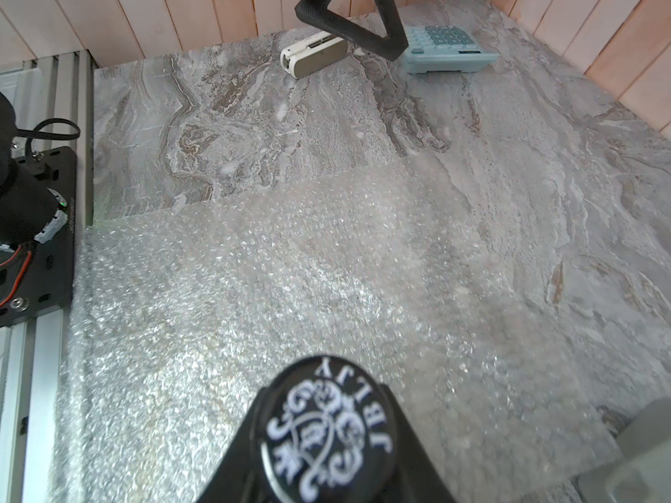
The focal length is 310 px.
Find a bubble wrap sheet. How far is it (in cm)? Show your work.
Location: (348, 263)
Opposite edges: (69, 330), (555, 330)
Size in the image = 555 − 69 = 486 px
Real size ≈ 43.6 cm
Depth = focal length × real size / size in the image = 310 × 43.6 / 486 = 27.8 cm
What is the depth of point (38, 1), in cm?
42.3
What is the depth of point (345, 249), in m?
0.315
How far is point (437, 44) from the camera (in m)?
0.450
